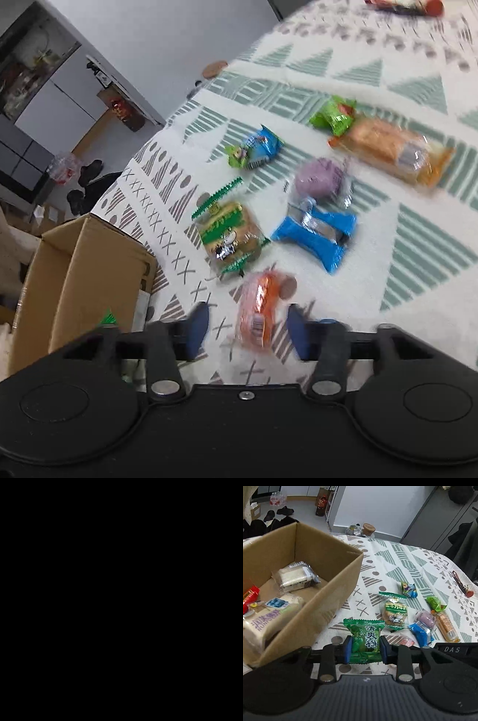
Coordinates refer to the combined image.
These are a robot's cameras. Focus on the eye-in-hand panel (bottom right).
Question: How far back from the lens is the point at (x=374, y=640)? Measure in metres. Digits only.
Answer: 0.138

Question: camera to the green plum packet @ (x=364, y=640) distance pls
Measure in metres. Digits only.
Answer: 0.138

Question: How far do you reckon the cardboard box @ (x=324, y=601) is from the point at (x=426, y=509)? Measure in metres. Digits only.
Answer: 1.678

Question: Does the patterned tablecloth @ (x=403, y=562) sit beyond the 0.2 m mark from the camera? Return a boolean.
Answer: true

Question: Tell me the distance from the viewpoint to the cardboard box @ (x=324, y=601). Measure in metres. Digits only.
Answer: 0.145

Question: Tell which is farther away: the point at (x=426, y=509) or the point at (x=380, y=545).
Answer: point at (x=426, y=509)

